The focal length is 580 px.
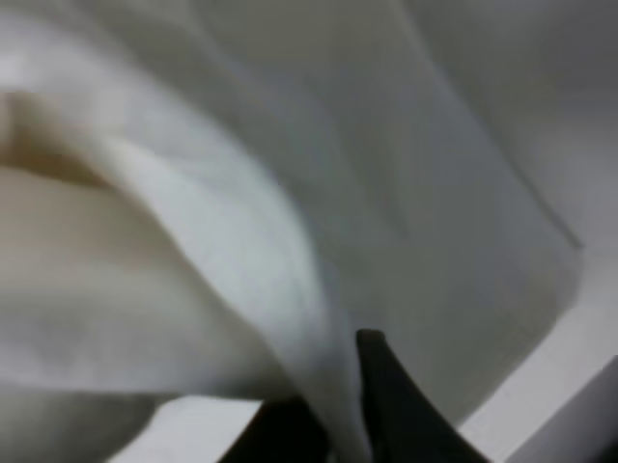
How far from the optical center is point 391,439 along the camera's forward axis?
86 millimetres

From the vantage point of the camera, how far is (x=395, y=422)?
3.47 inches

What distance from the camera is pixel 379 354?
4.32 inches
